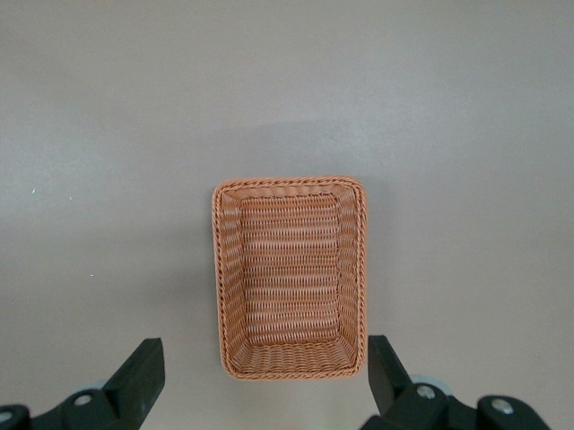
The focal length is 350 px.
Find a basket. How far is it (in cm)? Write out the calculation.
Location: (290, 235)
Opposite edges: (288, 179), (292, 378)
Span in the image = √((292 − 288)² + (378 − 179)²) = 199 px
True span ≈ 32.9 cm
Distance from the camera = focal length × true span ÷ span in the image = 350 × 32.9 ÷ 199 = 57.9 cm
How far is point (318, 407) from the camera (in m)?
0.644
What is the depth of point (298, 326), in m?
0.629
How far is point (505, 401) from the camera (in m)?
0.095
